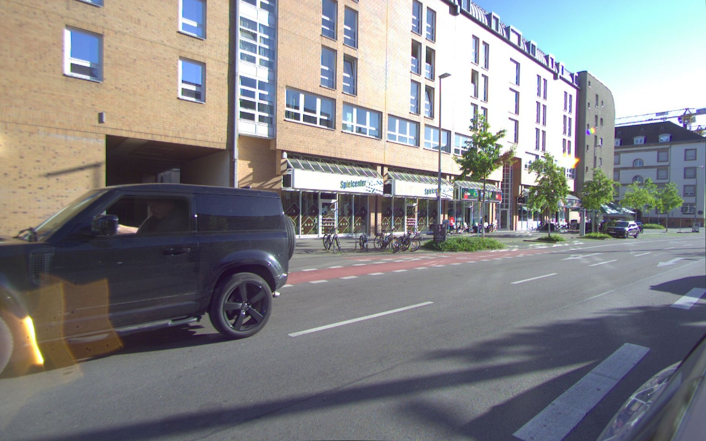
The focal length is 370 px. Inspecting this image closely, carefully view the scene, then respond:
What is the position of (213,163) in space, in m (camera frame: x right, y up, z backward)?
(-7.03, 2.66, -19.04)

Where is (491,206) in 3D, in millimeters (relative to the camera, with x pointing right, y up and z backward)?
(13421, 887, -34206)

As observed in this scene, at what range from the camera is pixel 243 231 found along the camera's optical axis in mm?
4769

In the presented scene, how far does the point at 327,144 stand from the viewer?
20.9m

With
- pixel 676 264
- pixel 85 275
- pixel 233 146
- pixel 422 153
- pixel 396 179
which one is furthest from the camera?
pixel 422 153

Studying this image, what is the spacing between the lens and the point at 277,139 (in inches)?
743

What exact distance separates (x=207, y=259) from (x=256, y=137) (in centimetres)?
1540

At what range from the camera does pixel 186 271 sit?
13.6 ft

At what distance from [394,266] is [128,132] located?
38.4 feet

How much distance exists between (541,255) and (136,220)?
15611 mm

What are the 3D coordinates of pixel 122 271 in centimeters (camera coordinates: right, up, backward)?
(-232, -55, -375)

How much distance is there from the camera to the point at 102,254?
12.1 feet

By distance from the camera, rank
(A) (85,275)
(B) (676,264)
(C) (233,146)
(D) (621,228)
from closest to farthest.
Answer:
(A) (85,275) < (B) (676,264) < (C) (233,146) < (D) (621,228)

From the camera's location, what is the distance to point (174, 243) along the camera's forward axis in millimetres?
4143

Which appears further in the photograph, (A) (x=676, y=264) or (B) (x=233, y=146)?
(B) (x=233, y=146)

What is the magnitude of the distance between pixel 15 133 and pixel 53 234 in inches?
461

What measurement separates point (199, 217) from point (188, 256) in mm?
664

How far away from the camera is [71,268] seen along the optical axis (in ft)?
11.5

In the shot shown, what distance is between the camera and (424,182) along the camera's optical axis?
25862 mm

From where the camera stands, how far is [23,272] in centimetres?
326

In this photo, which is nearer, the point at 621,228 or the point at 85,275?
the point at 85,275

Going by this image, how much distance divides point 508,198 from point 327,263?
31.6 meters

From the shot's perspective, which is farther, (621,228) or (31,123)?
(621,228)
